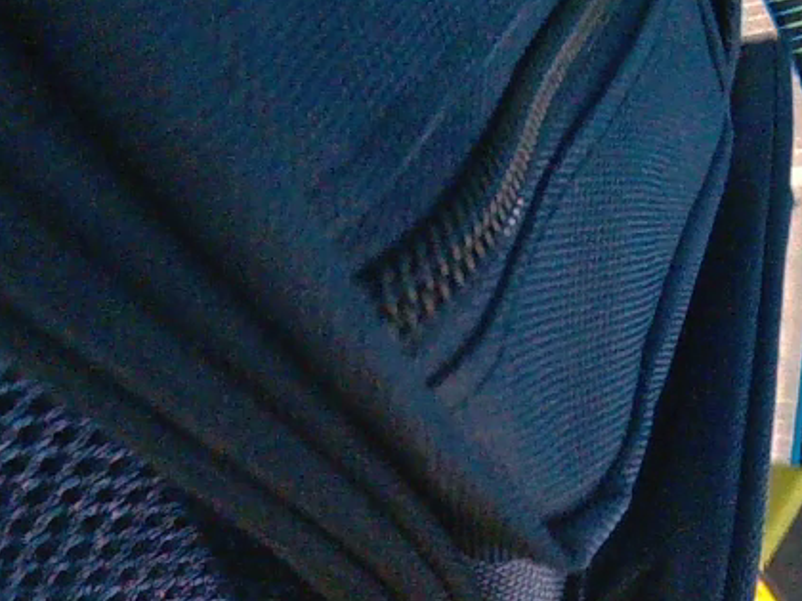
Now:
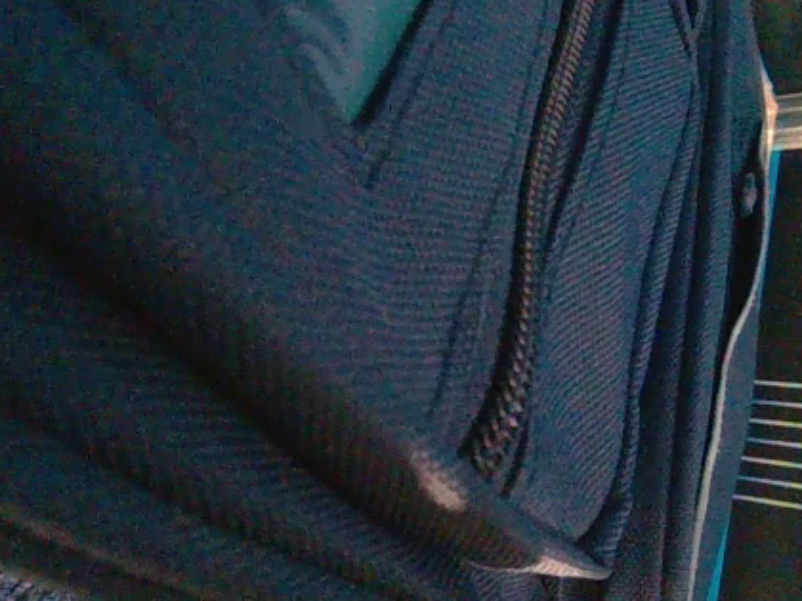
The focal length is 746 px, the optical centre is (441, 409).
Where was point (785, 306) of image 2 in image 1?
out of view
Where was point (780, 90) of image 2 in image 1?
out of view
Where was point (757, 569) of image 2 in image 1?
out of view
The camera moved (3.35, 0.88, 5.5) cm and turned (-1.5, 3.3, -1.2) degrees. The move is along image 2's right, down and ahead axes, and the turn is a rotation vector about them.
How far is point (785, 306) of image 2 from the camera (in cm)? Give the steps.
Same point in image 1: out of view, so can't triangulate
Depth: about 70.9 cm
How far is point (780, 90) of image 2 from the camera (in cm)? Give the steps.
Same point in image 1: out of view, so can't triangulate
Depth: about 69.5 cm
